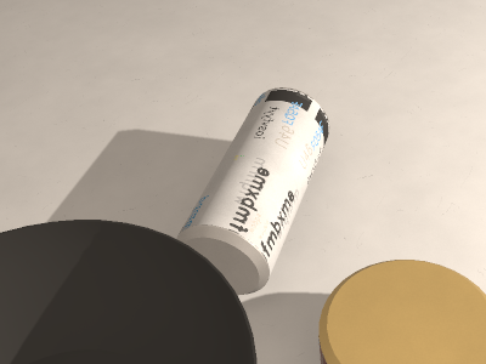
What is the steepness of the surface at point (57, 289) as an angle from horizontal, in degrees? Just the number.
48
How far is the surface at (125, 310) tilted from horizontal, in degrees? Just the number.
45
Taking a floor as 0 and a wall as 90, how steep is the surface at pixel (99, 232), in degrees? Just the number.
72
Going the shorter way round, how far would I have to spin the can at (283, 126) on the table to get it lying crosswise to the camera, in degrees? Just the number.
70
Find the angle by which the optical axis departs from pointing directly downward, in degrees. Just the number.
49
